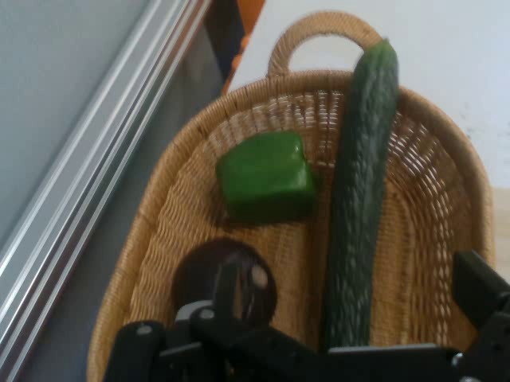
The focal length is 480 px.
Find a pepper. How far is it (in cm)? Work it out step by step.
Position in the image: (267, 177)
Opposite edges: (219, 186), (312, 171)
Span in the image = √((312 - 219)² + (186 - 171)²) = 94 px
True span ≈ 7.8 cm
Depth = focal length · true span / span in the image = 480 · 7.8 / 94 = 39.8 cm
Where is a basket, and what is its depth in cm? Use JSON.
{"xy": [184, 152], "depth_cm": 42.5}
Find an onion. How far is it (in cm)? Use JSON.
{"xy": [200, 274], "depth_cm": 35.3}
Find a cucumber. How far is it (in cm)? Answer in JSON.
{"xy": [362, 200], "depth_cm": 35.3}
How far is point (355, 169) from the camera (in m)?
0.357
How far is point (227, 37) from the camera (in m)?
1.028
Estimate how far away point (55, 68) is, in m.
0.549
